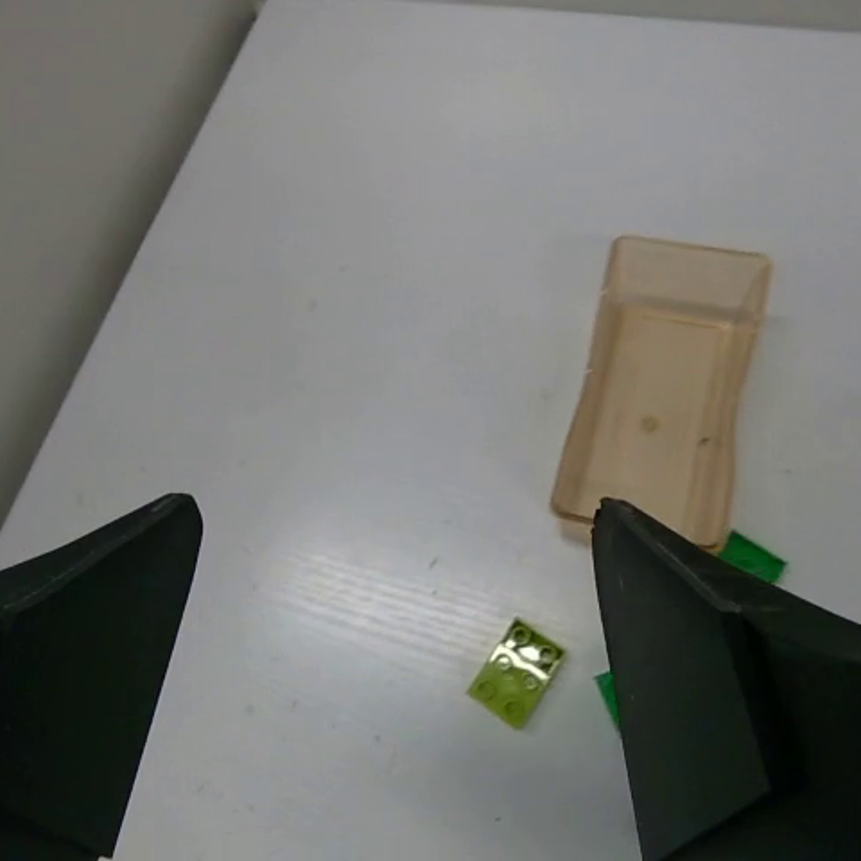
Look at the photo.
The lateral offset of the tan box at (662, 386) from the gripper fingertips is 15.1 centimetres to the right.
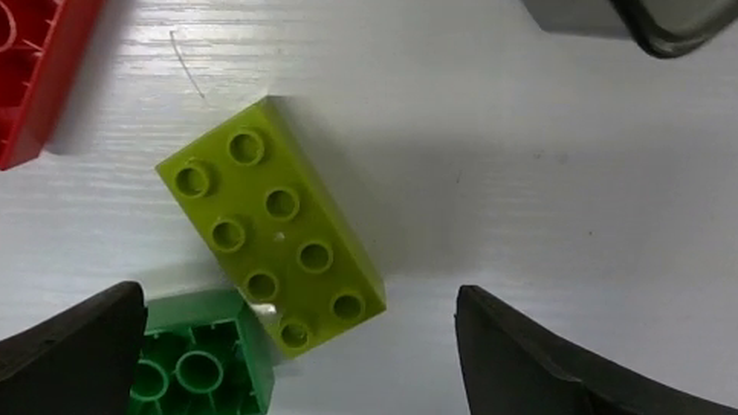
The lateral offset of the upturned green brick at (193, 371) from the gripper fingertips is 2.9 centimetres to the left.
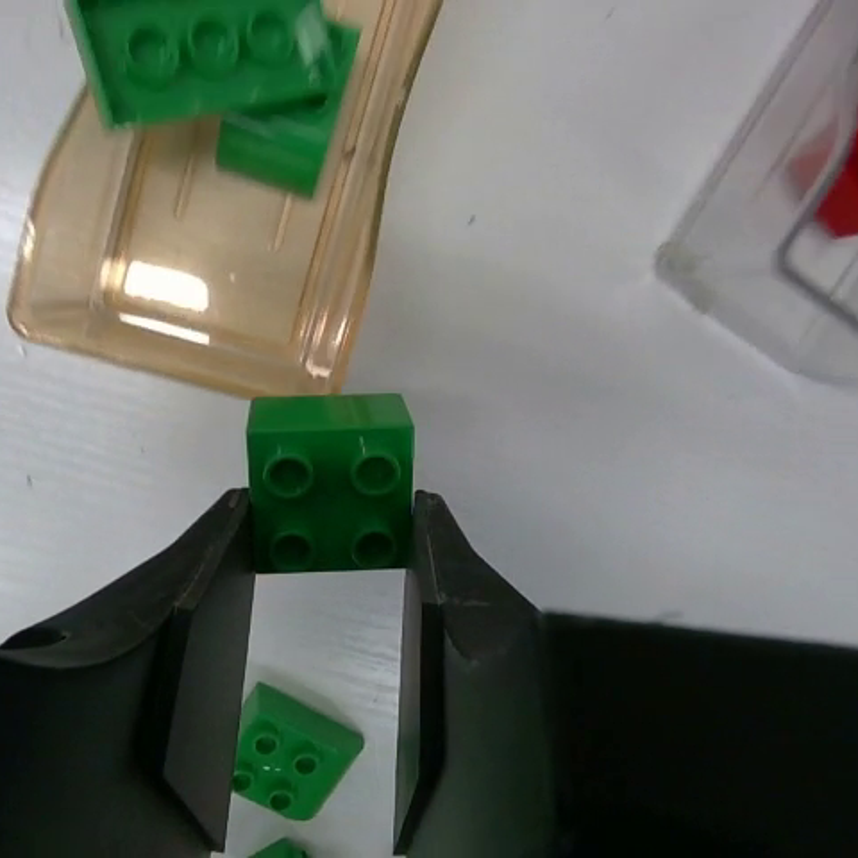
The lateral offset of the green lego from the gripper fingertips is 0.9 centimetres to the left.
